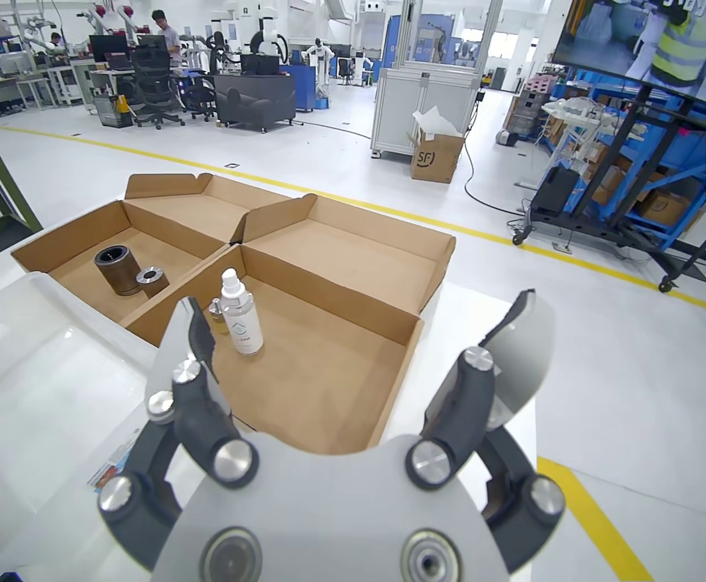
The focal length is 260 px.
[request] Held up as a printed transparency and seen from its printed side, which side of the spray bottle at (241, 319) would the cylinder at (115, 270) be on, right or left? Format: JSON
[reply] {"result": "left"}
[request] Does the spray bottle at (241, 319) appear somewhere other than right of the photo's centre? Format: JSON
[reply] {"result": "yes"}
